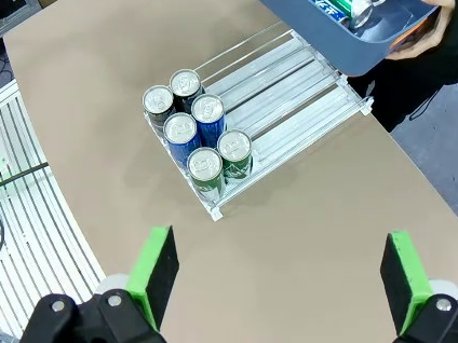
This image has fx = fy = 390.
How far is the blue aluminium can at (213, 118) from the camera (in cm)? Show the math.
True size ≈ 4.3 cm
Edges: (197, 124), (223, 116)
Size in pixels = sqrt((223 - 197)^2 + (124 - 116)^2) = 27 px
Depth = focal length * true size / size in pixels = 390 * 4.3 / 27 = 62.1 cm
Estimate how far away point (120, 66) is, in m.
0.780
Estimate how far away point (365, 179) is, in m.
0.713
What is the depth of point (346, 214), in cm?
68.5
